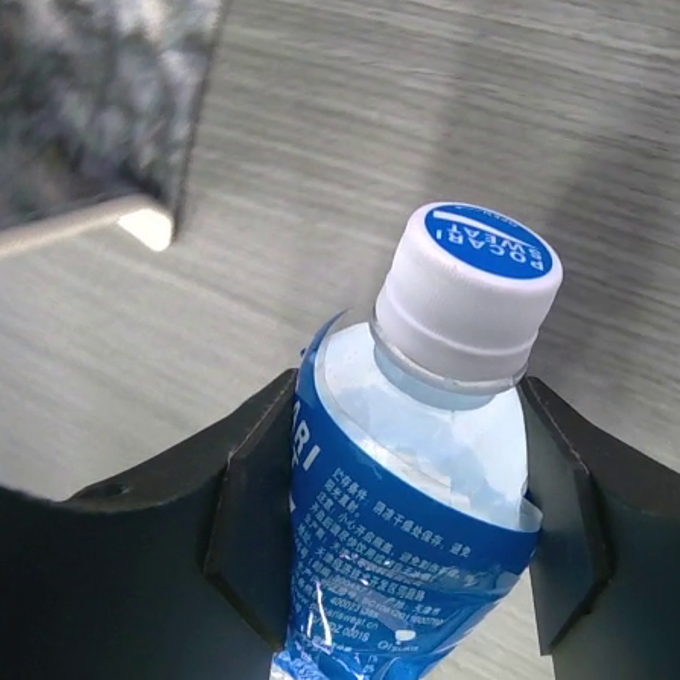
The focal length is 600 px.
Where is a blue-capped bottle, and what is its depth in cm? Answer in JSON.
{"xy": [416, 524], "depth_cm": 10.4}
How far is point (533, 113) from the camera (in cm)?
14.6
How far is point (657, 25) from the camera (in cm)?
13.0
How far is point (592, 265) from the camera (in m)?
0.152
